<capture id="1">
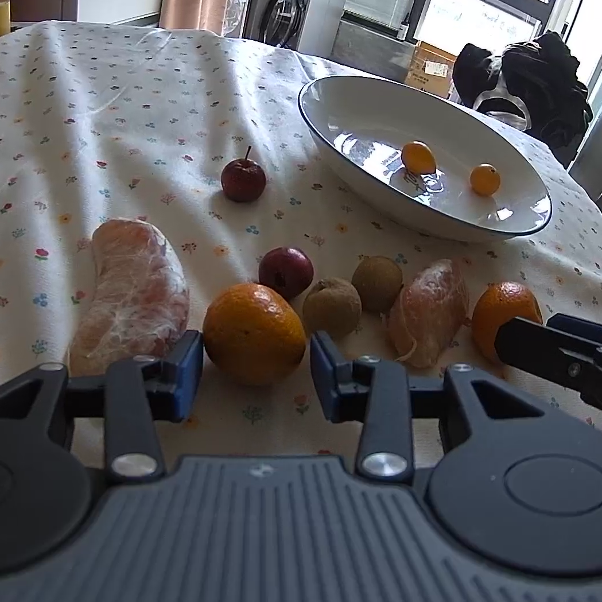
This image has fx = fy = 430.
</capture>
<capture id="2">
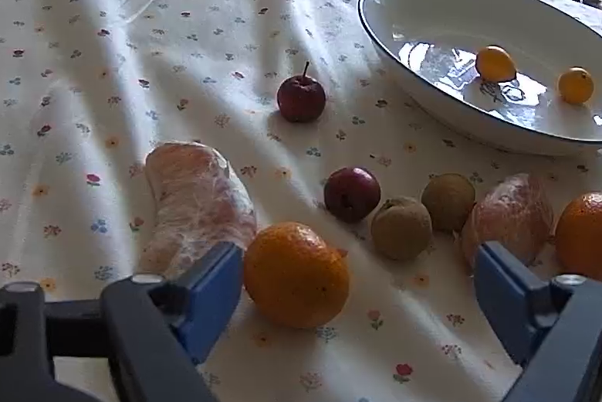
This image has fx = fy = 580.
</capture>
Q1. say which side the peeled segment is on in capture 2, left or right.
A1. right

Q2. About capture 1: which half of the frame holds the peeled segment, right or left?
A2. left

